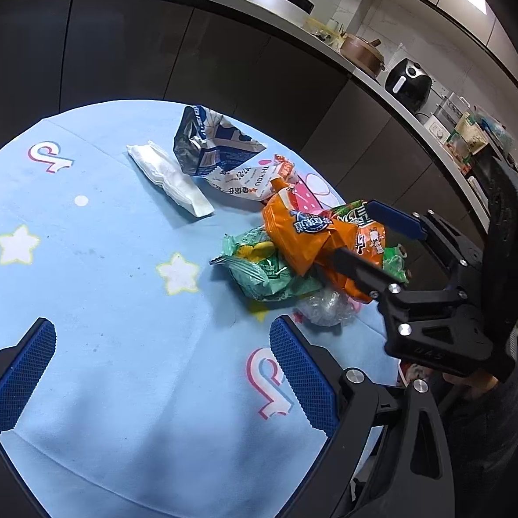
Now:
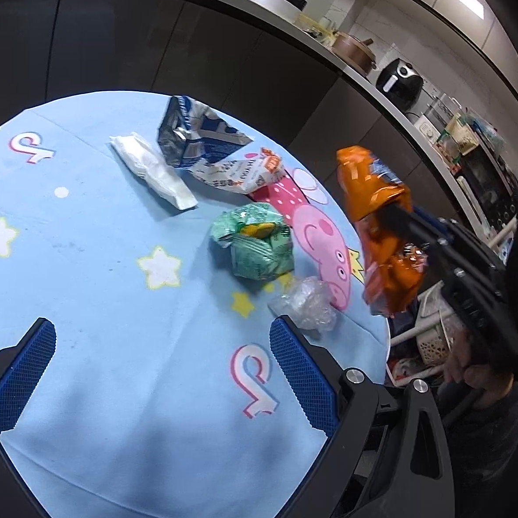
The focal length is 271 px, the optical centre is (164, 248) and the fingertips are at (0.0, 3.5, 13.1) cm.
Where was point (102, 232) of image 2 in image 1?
[122, 239]
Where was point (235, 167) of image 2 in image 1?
[249, 174]
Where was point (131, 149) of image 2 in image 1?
[148, 158]
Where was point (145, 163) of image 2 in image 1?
[162, 172]
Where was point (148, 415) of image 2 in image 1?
[167, 415]
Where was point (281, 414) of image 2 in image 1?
[295, 415]
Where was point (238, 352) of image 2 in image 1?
[254, 355]
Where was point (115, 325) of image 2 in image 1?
[134, 330]
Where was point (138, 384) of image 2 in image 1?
[157, 386]
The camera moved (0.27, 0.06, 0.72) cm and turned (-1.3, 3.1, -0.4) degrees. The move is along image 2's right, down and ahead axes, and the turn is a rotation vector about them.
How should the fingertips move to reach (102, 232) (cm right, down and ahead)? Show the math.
Same point in image 1: (122, 239)
Lens distortion: small
With the camera's turn undone = (122, 239) rotated by (1.3, -3.1, 0.4) degrees = (107, 232)
Disparity in x = 107 - 102 = 5 px, too small to triangulate
Depth by eye ≈ 22.0 cm
Right of the camera = (x - centre x) × depth / focal length = (102 - 164) × 22.0 / 271 = -5.0 cm
Down from the camera = (y - centre y) × depth / focal length = (232 - 248) × 22.0 / 271 = -1.3 cm
Offset = (right, down, depth) - fingertips = (-5.0, -1.3, 22.0) - (0.0, 3.5, 13.1) = (-5.0, -4.8, 8.9) cm
Between the fingers? no
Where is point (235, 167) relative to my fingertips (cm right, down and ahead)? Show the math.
Same point in image 1: (249, 174)
Lens distortion: small
With the camera's turn undone = (249, 174) rotated by (1.3, -3.1, 0.4) degrees = (234, 169)
Disparity in y = 169 - 167 = 2 px, too small to triangulate
Depth by eye ≈ 30.1 cm
Right of the camera ≈ 8.3 cm
Down from the camera ≈ -9.5 cm
Offset = (right, down, depth) - fingertips = (8.3, -9.5, 30.1) - (0.0, 3.5, 13.1) = (8.3, -13.0, 17.0) cm
Between the fingers? no
